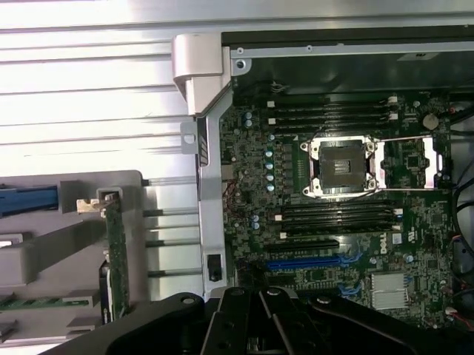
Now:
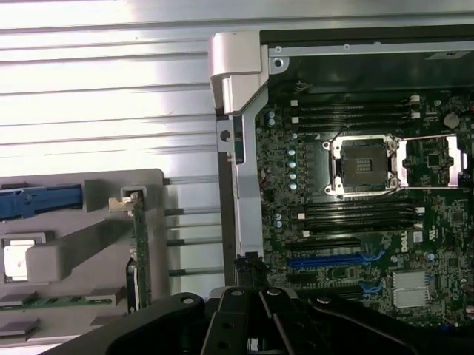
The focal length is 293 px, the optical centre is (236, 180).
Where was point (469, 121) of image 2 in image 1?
[449, 122]
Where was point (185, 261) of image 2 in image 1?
[164, 262]
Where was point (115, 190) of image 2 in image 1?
[93, 191]
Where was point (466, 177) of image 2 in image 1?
[446, 178]
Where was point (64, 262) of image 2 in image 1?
[29, 265]
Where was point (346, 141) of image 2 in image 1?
[324, 142]
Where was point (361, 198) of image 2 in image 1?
[340, 200]
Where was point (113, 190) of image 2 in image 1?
[91, 191]
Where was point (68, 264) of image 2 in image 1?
[35, 266]
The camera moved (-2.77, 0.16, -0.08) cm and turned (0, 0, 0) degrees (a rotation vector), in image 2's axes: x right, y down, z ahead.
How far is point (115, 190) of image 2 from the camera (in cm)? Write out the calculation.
Match in image 1: (93, 191)
Lens distortion: small
With the camera's turn undone = (93, 191) rotated by (0, 0, 0) degrees = (93, 191)
Shift in x = 93 - 115 = -22 px
Pixels from centre = 93 - 236 = -143 px
Depth = (focal length × move right - pixels from centre × move ahead) / shift = (293 × (-2.77) - (-143) × (-0.08)) / (-22) = (-811.61 - 11.44) / (-22) = -823.05 / (-22) = 37.4 cm
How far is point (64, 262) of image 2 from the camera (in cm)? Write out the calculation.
Match in image 1: (29, 265)
Lens distortion: small
With the camera's turn undone = (29, 265) rotated by (0, 0, 0) degrees = (29, 265)
Shift in x = 29 - 64 = -35 px
Pixels from centre = 29 - 236 = -207 px
Depth = (focal length × move right - pixels from centre × move ahead) / shift = (293 × (-2.77) - (-207) × (-0.08)) / (-35) = (-811.61 - 16.56) / (-35) = -828.17 / (-35) = 23.7 cm
